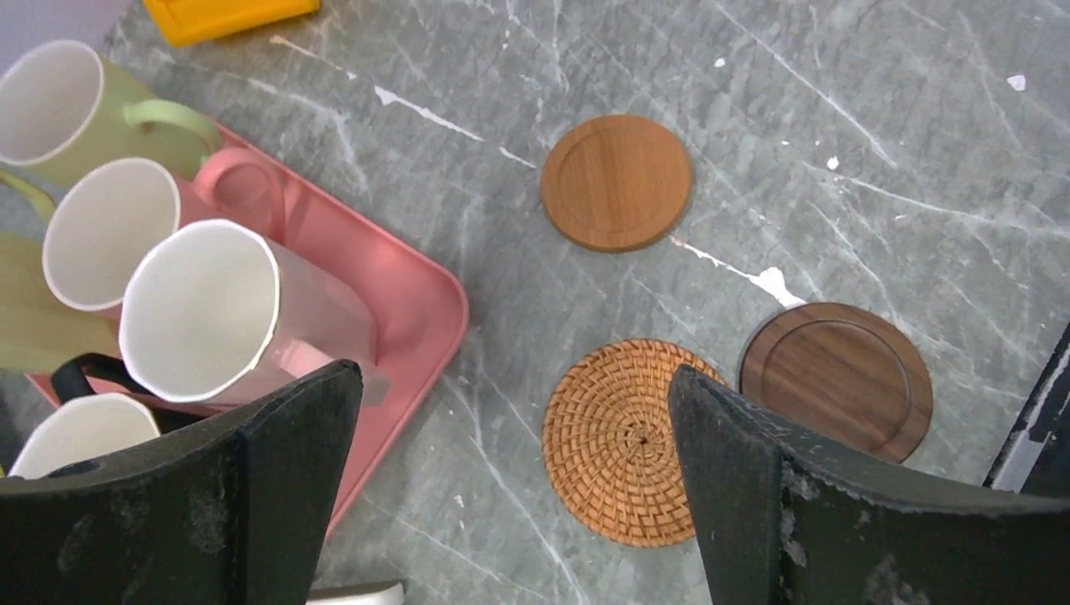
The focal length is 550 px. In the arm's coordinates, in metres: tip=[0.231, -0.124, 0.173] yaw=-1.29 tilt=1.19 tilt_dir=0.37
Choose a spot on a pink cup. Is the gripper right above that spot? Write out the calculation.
Pink cup: at (128, 204)
Going straight down, the gripper lands at: (586, 420)
Gap right in the picture ≈ -0.237 m
Gap up in the picture ≈ 0.108 m
Picture right, in the arm's axes = (cos(yaw), sin(yaw)) = (cos(-1.29), sin(-1.29)) = (0.277, -0.961)
Picture up, in the arm's axes = (-sin(yaw), cos(yaw)) = (0.961, 0.277)
Move = gap right × picture right + gap up × picture up = -0.237 × (0.277, -0.961) + 0.108 × (0.961, 0.277) = (0.038, 0.258) m
Target = tip + move = (0.231, -0.124) + (0.038, 0.258) = (0.269, 0.134) m
Distance to move = √(0.038² + 0.258²) = 0.261 m
Lined up (within 0.02 m)? 0.261 ≥ 0.02, so no
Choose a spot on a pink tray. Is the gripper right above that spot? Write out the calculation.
Pink tray: at (418, 308)
Going straight down, the gripper lands at: (586, 420)
Gap right in the picture ≈ -0.103 m
Gap up in the picture ≈ 0.068 m
Picture right, in the arm's axes = (cos(yaw), sin(yaw)) = (cos(-1.29), sin(-1.29)) = (0.277, -0.961)
Picture up, in the arm's axes = (-sin(yaw), cos(yaw)) = (0.961, 0.277)
Move = gap right × picture right + gap up × picture up = -0.103 × (0.277, -0.961) + 0.068 × (0.961, 0.277) = (0.037, 0.118) m
Target = tip + move = (0.231, -0.124) + (0.037, 0.118) = (0.268, -0.006) m
Distance to move = √(0.037² + 0.118²) = 0.124 m
Lined up (within 0.02 m)? 0.124 ≥ 0.02, so no
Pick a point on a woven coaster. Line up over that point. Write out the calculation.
Woven coaster: at (611, 460)
Going straight down, the gripper lands at: (586, 420)
Gap right in the picture ≈ 0.013 m
Gap up in the picture ≈ -0.021 m
Picture right, in the arm's axes = (cos(yaw), sin(yaw)) = (cos(-1.29), sin(-1.29)) = (0.277, -0.961)
Picture up, in the arm's axes = (-sin(yaw), cos(yaw)) = (0.961, 0.277)
Move = gap right × picture right + gap up × picture up = 0.013 × (0.277, -0.961) + (-0.021) × (0.961, 0.277) = (-0.017, -0.018) m
Target = tip + move = (0.231, -0.124) + (-0.017, -0.018) = (0.214, -0.142) m
Distance to move = √((-0.017)² + (-0.018)²) = 0.025 m
Lined up already (within 0.02 m)? 0.025 ≥ 0.02, so no
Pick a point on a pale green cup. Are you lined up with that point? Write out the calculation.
Pale green cup: at (128, 129)
Going straight down, the gripper lands at: (586, 420)
Gap right in the picture ≈ -0.253 m
Gap up in the picture ≈ 0.159 m
Picture right, in the arm's axes = (cos(yaw), sin(yaw)) = (cos(-1.29), sin(-1.29)) = (0.277, -0.961)
Picture up, in the arm's axes = (-sin(yaw), cos(yaw)) = (0.961, 0.277)
Move = gap right × picture right + gap up × picture up = -0.253 × (0.277, -0.961) + 0.159 × (0.961, 0.277) = (0.083, 0.287) m
Target = tip + move = (0.231, -0.124) + (0.083, 0.287) = (0.314, 0.163) m
Distance to move = √(0.083² + 0.287²) = 0.299 m
Lined up (within 0.02 m)? 0.299 ≥ 0.02, so no
